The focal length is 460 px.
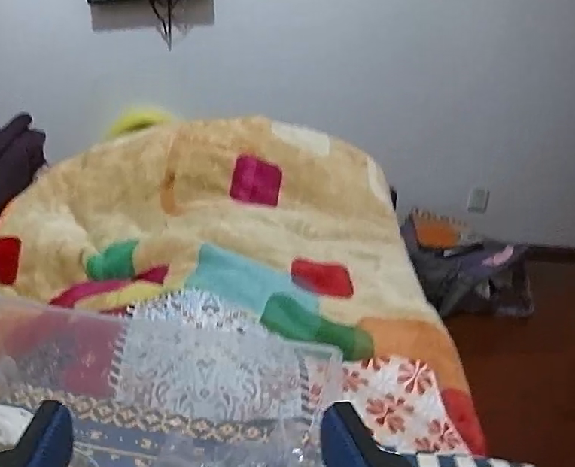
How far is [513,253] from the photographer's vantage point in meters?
1.402

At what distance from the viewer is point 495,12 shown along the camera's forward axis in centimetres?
147.6

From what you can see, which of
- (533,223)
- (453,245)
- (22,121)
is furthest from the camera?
(533,223)

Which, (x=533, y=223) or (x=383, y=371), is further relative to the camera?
(x=533, y=223)

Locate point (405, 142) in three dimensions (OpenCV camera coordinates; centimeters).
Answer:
(44.5, -34.3, 168.4)

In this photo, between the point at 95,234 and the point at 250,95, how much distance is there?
0.990 metres

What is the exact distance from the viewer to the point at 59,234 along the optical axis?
71.3 cm

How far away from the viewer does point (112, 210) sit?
2.516 ft

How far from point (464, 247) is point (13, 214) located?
4.217 ft

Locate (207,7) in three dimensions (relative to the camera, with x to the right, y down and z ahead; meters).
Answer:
(-0.232, -0.770, 1.425)

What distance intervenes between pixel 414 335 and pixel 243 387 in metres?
0.251

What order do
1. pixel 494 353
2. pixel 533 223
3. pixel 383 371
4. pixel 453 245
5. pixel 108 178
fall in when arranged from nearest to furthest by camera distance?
1. pixel 383 371
2. pixel 108 178
3. pixel 494 353
4. pixel 453 245
5. pixel 533 223

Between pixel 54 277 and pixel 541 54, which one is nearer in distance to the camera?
pixel 54 277

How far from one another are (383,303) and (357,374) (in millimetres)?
156

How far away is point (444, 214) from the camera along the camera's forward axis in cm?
182.3

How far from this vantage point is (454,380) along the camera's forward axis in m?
0.469

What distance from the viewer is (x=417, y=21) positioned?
4.890 ft

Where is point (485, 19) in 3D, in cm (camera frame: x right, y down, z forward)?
(76.1, -80.1, 149.0)

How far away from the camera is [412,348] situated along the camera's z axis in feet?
1.631

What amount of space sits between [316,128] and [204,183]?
94.0cm

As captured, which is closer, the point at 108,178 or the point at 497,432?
the point at 108,178

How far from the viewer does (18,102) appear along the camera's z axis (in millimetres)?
1479

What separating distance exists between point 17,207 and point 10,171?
0.142 m
